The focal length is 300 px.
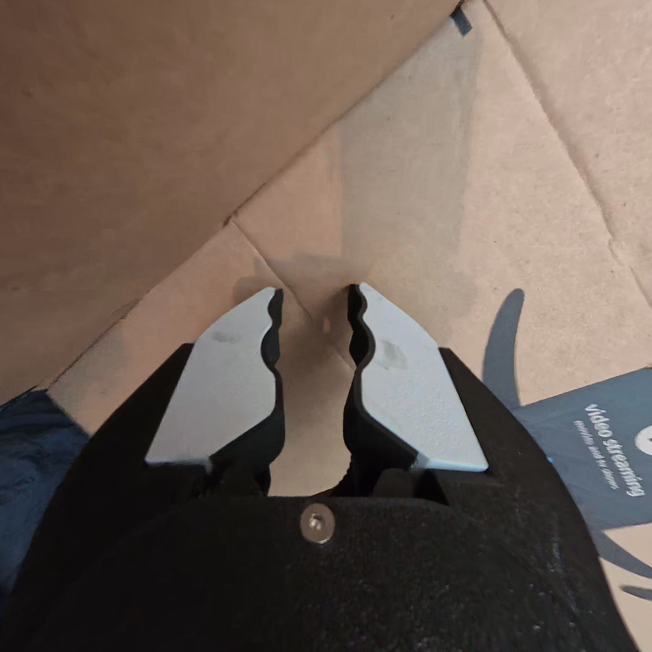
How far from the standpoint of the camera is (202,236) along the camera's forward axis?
0.14 meters

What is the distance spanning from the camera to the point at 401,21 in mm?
82

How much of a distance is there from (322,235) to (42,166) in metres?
0.10

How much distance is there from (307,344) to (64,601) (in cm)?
12.3

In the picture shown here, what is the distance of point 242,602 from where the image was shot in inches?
1.69

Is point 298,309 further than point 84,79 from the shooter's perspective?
Yes

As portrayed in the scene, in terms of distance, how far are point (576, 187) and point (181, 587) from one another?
160mm

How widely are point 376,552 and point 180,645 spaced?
0.092ft

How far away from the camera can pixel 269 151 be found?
0.10m

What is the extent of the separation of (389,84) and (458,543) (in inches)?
5.48

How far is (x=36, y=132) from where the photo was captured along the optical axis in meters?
0.05

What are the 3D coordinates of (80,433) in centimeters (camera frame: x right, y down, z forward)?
(-34.8, 15.1, 42.8)

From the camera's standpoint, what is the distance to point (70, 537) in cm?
5.1

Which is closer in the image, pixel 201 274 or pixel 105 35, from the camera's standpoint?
pixel 105 35

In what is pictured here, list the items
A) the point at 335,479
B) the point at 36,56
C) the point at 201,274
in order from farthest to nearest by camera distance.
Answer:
1. the point at 335,479
2. the point at 201,274
3. the point at 36,56

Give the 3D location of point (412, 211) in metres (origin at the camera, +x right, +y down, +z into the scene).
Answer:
(0.036, -0.048, 0.126)

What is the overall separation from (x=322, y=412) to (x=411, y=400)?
0.10 m

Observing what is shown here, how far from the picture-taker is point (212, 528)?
50 mm

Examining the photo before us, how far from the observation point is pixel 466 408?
0.08m

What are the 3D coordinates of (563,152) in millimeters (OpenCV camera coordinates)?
(86, -63, 110)

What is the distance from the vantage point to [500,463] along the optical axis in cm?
6.5

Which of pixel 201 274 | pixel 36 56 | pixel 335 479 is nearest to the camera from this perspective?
pixel 36 56
